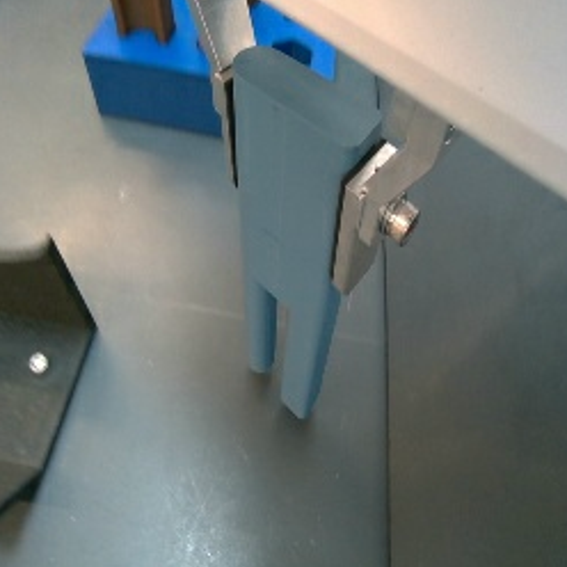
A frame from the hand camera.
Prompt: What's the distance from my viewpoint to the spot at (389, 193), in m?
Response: Approximately 0.104 m.

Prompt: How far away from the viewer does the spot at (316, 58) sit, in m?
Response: Approximately 0.340 m.

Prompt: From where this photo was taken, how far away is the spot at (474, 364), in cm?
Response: Approximately 20.7 cm.

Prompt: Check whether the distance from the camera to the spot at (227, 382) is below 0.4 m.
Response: Yes.

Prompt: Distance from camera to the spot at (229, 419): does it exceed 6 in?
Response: Yes.

